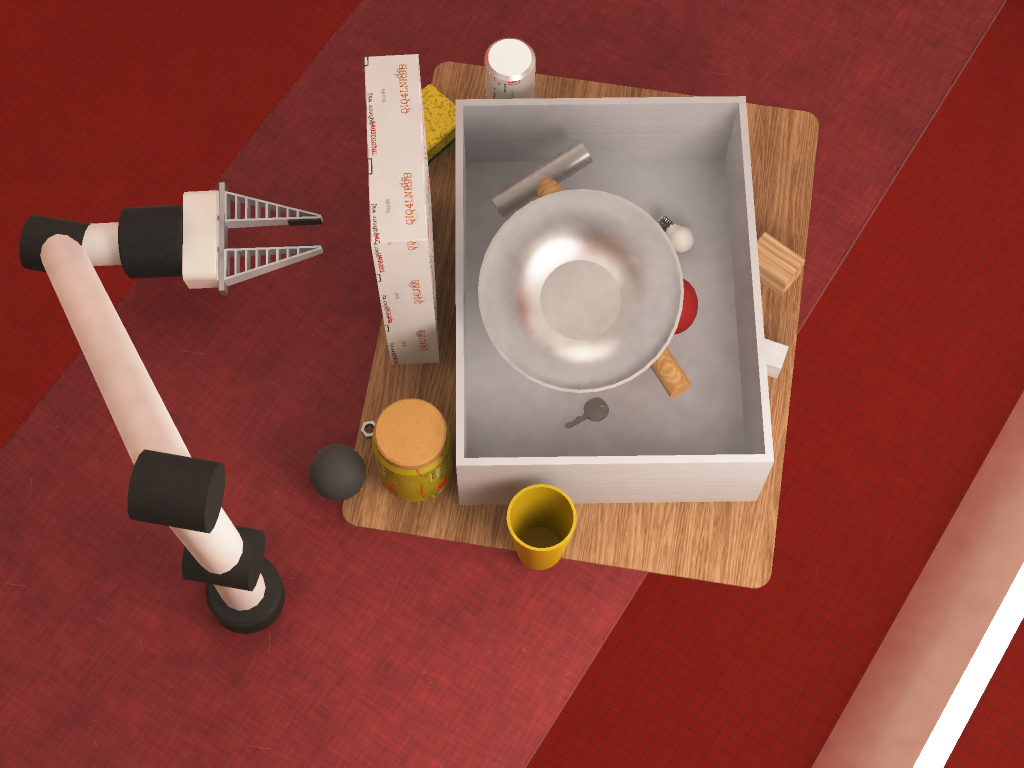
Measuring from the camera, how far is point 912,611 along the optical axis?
2190mm

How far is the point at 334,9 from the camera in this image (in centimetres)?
280.4

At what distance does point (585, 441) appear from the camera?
170.7 centimetres

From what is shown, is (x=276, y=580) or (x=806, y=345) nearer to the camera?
(x=276, y=580)

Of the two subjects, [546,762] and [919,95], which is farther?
[546,762]

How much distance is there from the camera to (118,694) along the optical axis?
63.53 inches

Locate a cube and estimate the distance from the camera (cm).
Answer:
(774,357), 171.6 cm

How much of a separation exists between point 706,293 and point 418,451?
380mm

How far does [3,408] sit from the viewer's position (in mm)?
2532

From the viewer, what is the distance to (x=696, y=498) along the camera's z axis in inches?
65.95

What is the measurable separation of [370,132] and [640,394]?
0.410m

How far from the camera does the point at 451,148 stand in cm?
183.8

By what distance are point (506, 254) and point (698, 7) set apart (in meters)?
0.465

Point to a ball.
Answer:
(337, 472)

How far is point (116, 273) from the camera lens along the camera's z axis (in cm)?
261.8

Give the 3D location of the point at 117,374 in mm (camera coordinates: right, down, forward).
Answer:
(-338, -8, 1432)

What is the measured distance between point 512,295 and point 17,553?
557 millimetres

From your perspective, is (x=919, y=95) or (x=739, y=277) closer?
(x=739, y=277)

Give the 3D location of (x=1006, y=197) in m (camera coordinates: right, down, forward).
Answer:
(0.792, -0.299, 2.673)
